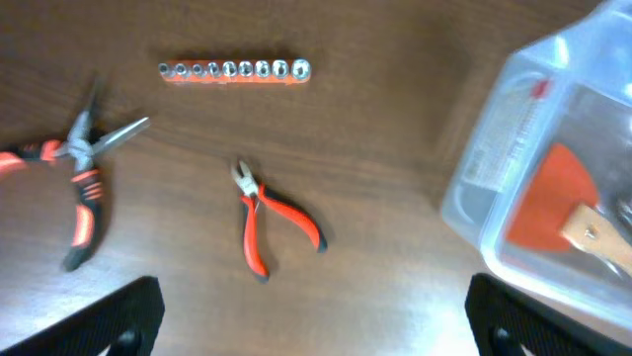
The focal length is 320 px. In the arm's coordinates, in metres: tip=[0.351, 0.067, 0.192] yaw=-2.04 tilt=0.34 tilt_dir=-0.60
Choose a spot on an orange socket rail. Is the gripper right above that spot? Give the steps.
Orange socket rail: at (260, 70)
Spot straight below the gripper: (306, 189)
Error right in the image: about -0.038 m
Error up in the image: about 0.100 m
Image right, in the arm's axes = (cos(yaw), sin(yaw)) = (cos(-2.04), sin(-2.04)) = (-0.452, -0.892)
Image up, in the arm's axes = (-sin(yaw), cos(yaw)) = (0.892, -0.452)
Move = error right * image right + error up * image up = -0.038 * (-0.452, -0.892) + 0.100 * (0.892, -0.452) = (0.106, -0.011) m
New position = tip + move = (0.351, 0.067) + (0.106, -0.011) = (0.457, 0.056) m
Distance to move = sqrt(0.106^2 + (-0.011)^2) = 0.107 m
Lined up (within 0.02 m)? 0.107 >= 0.02, so no
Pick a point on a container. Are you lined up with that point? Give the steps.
Container: at (560, 97)
Spot straight below the gripper: (306, 189)
Error right in the image: about 0.148 m
Error up in the image: about 0.071 m
Image right, in the arm's axes = (cos(yaw), sin(yaw)) = (cos(-2.04), sin(-2.04)) = (-0.452, -0.892)
Image up, in the arm's axes = (-sin(yaw), cos(yaw)) = (0.892, -0.452)
Move = error right * image right + error up * image up = 0.148 * (-0.452, -0.892) + 0.071 * (0.892, -0.452) = (-0.004, -0.164) m
New position = tip + move = (0.351, 0.067) + (-0.004, -0.164) = (0.347, -0.097) m
Distance to move = sqrt((-0.004)^2 + (-0.164)^2) = 0.164 m
Lined up (within 0.02 m)? 0.164 >= 0.02, so no
